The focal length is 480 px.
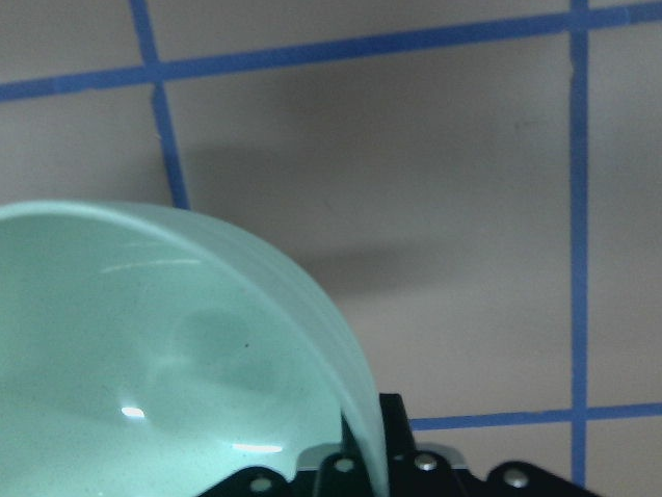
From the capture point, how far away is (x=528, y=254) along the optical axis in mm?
285

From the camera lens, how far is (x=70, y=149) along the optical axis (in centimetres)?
28.7

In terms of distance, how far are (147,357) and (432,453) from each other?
136mm

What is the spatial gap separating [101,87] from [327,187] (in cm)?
14.1

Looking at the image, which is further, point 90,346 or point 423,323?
point 423,323

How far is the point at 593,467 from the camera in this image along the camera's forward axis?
0.315m

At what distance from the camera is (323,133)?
27.5 cm

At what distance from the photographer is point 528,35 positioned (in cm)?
25.4

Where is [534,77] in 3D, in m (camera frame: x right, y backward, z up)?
(0.110, -0.259, 0.092)

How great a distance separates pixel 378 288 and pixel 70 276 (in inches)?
6.85

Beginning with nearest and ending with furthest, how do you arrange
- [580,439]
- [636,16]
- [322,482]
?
1. [322,482]
2. [636,16]
3. [580,439]

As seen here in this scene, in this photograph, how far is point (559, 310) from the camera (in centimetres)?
29.1

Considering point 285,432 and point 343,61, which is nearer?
point 285,432

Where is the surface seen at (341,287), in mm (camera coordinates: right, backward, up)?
(6, -299, -24)

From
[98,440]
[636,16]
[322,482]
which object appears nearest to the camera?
[322,482]

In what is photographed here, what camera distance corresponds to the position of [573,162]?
0.883 ft

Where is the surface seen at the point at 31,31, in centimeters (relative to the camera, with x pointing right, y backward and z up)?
(-16.8, -27.0, 12.2)

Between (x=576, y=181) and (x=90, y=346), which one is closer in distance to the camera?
(x=90, y=346)

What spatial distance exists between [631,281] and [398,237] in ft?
0.461

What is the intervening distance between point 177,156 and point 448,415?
23.5cm

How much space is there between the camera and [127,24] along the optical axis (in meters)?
0.267

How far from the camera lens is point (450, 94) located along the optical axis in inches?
10.44

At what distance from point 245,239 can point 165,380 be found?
0.083 m
